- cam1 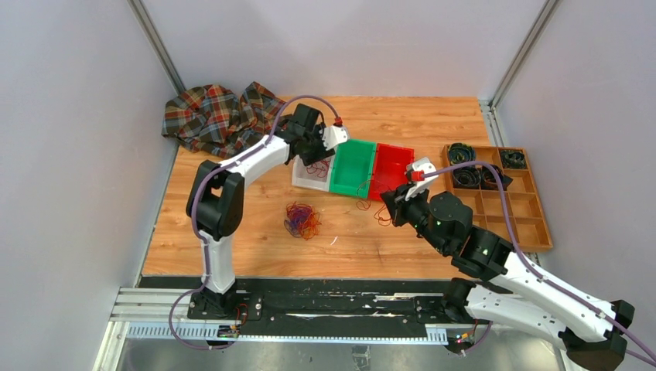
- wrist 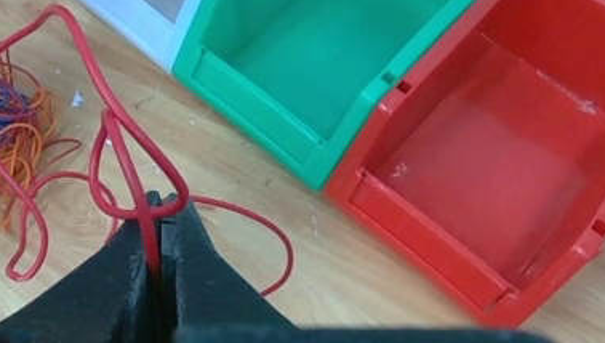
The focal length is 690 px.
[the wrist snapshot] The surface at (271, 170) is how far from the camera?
43.5cm
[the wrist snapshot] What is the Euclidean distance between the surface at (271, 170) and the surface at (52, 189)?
14.0cm
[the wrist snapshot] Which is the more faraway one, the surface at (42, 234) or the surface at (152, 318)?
The surface at (42, 234)
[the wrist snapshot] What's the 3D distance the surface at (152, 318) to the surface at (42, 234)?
35.8cm
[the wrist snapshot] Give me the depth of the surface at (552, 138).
45.2cm
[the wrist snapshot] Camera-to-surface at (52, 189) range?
42.2cm
